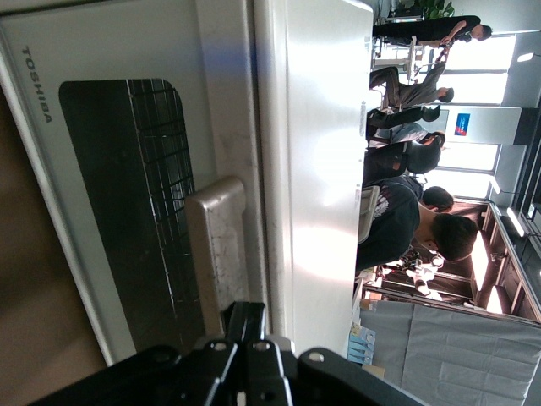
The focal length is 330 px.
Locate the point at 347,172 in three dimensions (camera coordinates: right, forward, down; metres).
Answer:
(0.055, 0.246, -0.024)

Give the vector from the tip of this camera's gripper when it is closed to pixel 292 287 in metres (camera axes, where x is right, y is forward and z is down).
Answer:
(0.020, 0.018, -0.009)

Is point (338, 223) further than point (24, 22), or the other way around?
point (338, 223)

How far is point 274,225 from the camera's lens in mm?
148

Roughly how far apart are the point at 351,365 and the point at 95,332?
0.849ft

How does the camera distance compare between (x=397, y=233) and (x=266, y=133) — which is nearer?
(x=266, y=133)

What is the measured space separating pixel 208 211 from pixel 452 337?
270.2 cm

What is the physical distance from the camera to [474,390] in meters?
2.334

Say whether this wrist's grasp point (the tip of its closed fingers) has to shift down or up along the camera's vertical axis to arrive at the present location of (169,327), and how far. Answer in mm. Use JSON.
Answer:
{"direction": "down", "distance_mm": 51}

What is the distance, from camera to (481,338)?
2221 millimetres

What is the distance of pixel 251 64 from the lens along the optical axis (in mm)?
121

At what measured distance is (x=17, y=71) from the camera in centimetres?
19.5

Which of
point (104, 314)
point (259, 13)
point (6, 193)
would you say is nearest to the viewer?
point (259, 13)

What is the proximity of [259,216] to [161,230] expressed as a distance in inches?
4.64

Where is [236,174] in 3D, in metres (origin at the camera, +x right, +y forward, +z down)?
(-0.017, 0.143, -0.013)

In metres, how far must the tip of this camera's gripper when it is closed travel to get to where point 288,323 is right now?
0.030

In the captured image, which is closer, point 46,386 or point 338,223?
point 338,223

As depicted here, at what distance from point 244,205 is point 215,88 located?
2.01 inches

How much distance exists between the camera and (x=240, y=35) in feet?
0.387

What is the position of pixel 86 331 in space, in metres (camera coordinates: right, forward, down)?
(-0.173, 0.298, 0.118)

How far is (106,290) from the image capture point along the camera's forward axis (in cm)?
25.5

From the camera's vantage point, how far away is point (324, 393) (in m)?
0.097

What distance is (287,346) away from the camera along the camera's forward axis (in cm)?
12.6

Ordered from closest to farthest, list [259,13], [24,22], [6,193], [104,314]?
[259,13] → [24,22] → [6,193] → [104,314]

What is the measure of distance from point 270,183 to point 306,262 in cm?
6.8

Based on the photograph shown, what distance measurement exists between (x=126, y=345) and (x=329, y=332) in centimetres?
17.5

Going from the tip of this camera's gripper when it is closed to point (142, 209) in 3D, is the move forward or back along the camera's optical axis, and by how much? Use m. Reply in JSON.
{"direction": "forward", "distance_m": 0.068}
